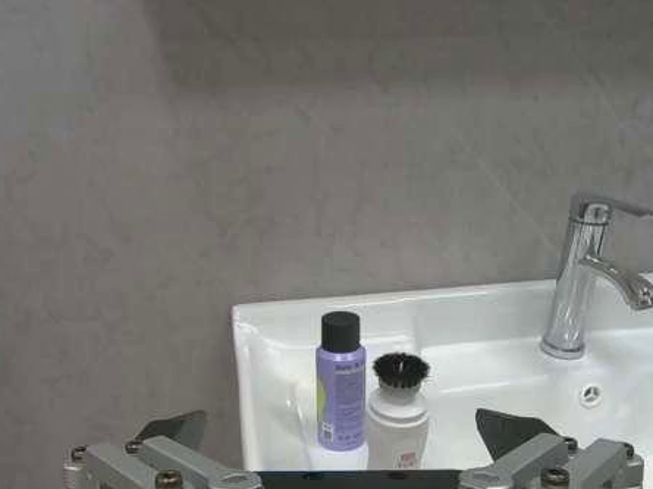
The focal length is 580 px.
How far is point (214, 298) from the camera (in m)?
0.68
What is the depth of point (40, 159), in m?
0.60
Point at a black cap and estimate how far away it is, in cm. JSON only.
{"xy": [341, 325], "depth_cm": 49.2}
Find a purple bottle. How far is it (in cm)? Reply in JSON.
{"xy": [341, 357], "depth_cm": 49.4}
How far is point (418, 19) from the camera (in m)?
0.62
